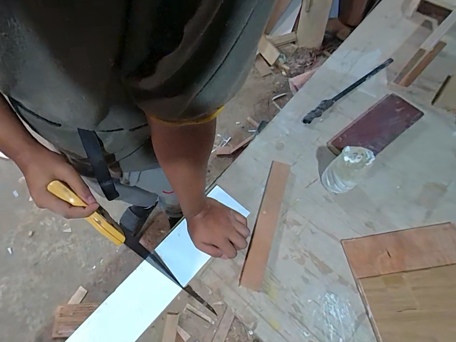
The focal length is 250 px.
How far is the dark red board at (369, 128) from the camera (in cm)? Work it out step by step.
Edge pixels: (335, 154), (404, 100)
Physical size across the view ≈ 20.1 cm
Apparent size = sqrt((404 - 335)^2 + (154 - 100)^2) = 88 px
Distance from the camera = focal length * physical size / apparent size = 250 * 20.1 / 88 = 57.1 cm
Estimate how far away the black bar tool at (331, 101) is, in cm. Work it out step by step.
Edge pixels: (302, 123), (390, 58)
Physical size across the view ≈ 28.1 cm
Apparent size = sqrt((390 - 302)^2 + (123 - 58)^2) = 109 px
Distance from the camera = focal length * physical size / apparent size = 250 * 28.1 / 109 = 64.4 cm
